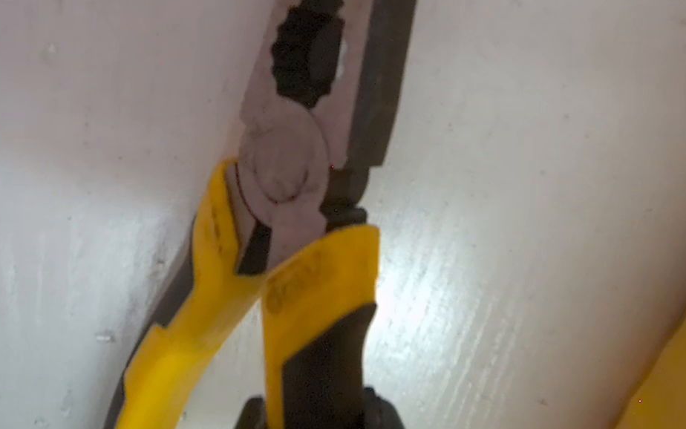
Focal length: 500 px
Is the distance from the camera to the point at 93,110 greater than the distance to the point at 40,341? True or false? False
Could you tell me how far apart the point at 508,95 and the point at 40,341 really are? 0.121m
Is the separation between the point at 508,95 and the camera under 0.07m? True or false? False
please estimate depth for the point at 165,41 0.091m
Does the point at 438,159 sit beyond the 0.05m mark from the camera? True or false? True
